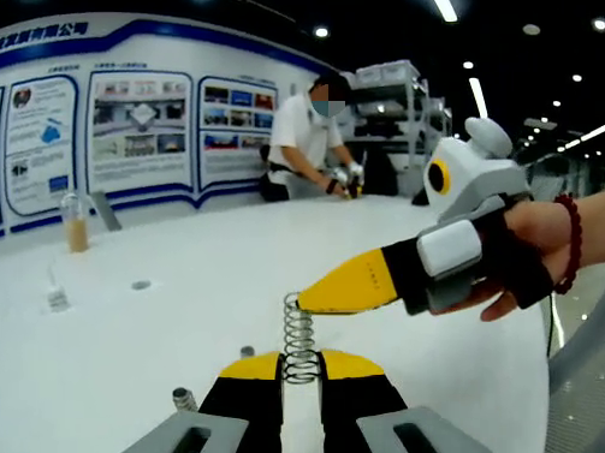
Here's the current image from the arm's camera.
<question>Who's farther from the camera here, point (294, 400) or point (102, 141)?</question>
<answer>point (102, 141)</answer>
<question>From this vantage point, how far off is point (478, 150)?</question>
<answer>15.0 cm</answer>
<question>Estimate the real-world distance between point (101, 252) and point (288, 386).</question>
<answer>66.7 cm</answer>
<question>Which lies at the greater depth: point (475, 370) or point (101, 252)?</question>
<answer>point (101, 252)</answer>
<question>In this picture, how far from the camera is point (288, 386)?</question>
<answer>21.1 cm</answer>
